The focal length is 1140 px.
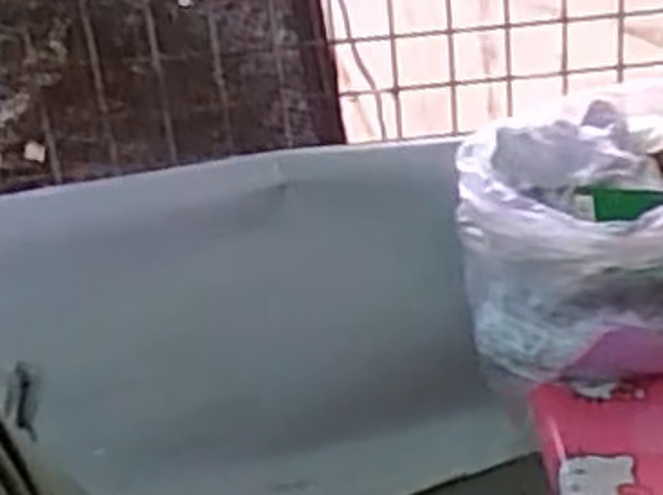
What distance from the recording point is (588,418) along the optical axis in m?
0.962

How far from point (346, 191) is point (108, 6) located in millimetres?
276

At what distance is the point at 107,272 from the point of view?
3.702 feet

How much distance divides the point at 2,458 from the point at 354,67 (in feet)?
2.788

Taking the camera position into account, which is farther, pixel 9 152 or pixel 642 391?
pixel 9 152

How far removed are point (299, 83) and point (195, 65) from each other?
105 mm

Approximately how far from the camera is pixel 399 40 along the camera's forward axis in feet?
3.474

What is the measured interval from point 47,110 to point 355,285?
33.0 cm

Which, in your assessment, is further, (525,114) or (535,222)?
(525,114)

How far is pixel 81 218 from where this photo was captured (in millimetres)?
1110

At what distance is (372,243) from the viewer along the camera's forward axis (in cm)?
109.8

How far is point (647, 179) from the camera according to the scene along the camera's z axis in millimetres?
968

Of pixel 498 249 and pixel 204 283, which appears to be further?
pixel 204 283

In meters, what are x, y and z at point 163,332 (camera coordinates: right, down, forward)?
(-0.164, 0.083, 1.143)

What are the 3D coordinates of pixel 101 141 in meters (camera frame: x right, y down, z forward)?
(-0.214, -0.100, 1.085)

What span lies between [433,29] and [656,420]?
40.6cm

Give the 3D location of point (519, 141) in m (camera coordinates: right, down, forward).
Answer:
(0.166, -0.094, 0.992)

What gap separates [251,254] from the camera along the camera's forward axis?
1.115 metres

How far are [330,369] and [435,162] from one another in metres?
0.234

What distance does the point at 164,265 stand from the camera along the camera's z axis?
1.122 meters

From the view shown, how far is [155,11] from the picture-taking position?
1102mm
